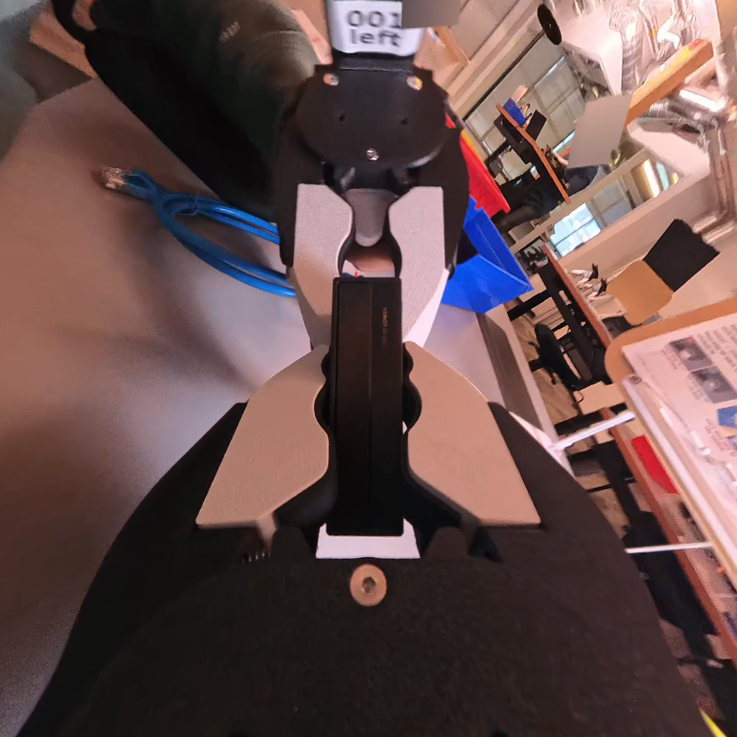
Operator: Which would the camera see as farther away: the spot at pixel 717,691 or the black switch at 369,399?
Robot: The spot at pixel 717,691.
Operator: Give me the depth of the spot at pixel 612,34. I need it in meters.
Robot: 3.922 m.
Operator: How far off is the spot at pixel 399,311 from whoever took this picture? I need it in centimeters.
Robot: 10.4 cm.
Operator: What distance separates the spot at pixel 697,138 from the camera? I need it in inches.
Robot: 147.5 in.
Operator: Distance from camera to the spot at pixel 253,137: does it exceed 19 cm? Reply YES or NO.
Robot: YES.
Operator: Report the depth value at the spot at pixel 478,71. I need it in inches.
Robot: 187.3 in.
